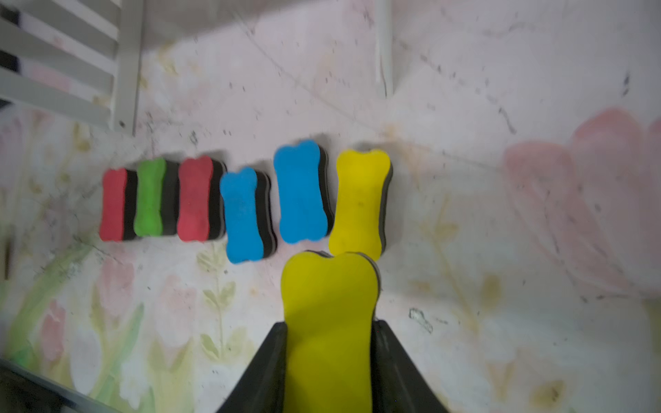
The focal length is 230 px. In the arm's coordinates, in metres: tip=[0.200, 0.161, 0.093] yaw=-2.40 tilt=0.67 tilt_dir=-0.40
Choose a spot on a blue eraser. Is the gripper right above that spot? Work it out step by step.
Blue eraser: pixel (299, 161)
Spot straight below the gripper: (328, 333)
Error right in the image: about -0.042 m
Error up in the image: about 0.089 m
Image right, in the arm's axes = (cos(yaw), sin(yaw)) = (cos(-2.40), sin(-2.40)) = (-0.737, -0.675)
Image up, in the arm's axes = (-sin(yaw), cos(yaw)) = (0.675, -0.737)
Move = error right * image right + error up * image up = -0.042 * (-0.737, -0.675) + 0.089 * (0.675, -0.737) = (0.091, -0.037) m
Goal = tip + move = (0.200, 0.161) + (0.091, -0.037) = (0.291, 0.124) m
Distance to move = sqrt(0.091^2 + (-0.037)^2) = 0.098 m
Lined up (within 0.02 m)? 0.098 >= 0.02, so no
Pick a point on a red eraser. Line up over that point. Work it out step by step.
Red eraser: pixel (198, 225)
Spot straight below the gripper: (328, 333)
Error right in the image: about -0.139 m
Error up in the image: about 0.043 m
Image right, in the arm's axes = (cos(yaw), sin(yaw)) = (cos(-2.40), sin(-2.40)) = (-0.737, -0.675)
Image up, in the arm's axes = (-sin(yaw), cos(yaw)) = (0.675, -0.737)
Move = error right * image right + error up * image up = -0.139 * (-0.737, -0.675) + 0.043 * (0.675, -0.737) = (0.131, 0.062) m
Goal = tip + move = (0.200, 0.161) + (0.131, 0.062) = (0.331, 0.223) m
Distance to move = sqrt(0.131^2 + 0.062^2) = 0.145 m
Already lined up (within 0.02 m)? 0.145 >= 0.02, so no
